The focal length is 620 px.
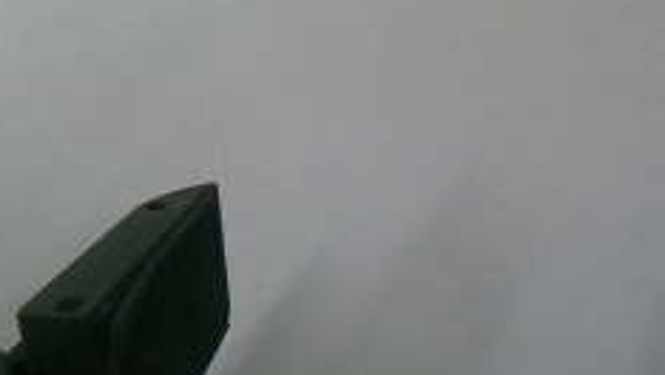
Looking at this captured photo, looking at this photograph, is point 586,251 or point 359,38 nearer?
point 586,251

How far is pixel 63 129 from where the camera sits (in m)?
0.149

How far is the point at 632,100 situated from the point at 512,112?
39 mm

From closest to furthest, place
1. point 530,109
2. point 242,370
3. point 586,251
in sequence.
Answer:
point 242,370, point 586,251, point 530,109

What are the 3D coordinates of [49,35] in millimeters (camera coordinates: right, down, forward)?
(-69, -38, 162)

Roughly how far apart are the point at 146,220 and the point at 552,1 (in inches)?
6.04

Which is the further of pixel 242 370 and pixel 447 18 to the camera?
pixel 447 18

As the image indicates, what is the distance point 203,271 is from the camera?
92 millimetres

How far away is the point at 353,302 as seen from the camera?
135mm

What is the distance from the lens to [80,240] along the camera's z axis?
136 mm

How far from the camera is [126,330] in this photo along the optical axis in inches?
2.75

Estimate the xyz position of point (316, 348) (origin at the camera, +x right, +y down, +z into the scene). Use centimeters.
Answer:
(-0.3, 3.4, 12.9)

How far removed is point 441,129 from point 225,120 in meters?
0.055

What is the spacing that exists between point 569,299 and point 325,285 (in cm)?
5.8

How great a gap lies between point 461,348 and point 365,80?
75mm

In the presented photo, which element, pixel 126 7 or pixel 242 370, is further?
pixel 126 7

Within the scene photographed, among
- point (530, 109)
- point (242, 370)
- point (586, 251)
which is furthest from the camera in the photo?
point (530, 109)

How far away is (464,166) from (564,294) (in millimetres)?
40

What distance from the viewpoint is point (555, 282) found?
0.142m

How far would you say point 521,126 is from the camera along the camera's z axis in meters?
0.164

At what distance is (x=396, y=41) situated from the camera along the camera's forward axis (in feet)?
0.573

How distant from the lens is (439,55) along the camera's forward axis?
173 millimetres

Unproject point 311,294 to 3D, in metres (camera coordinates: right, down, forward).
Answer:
(-0.004, 0.023, 0.135)
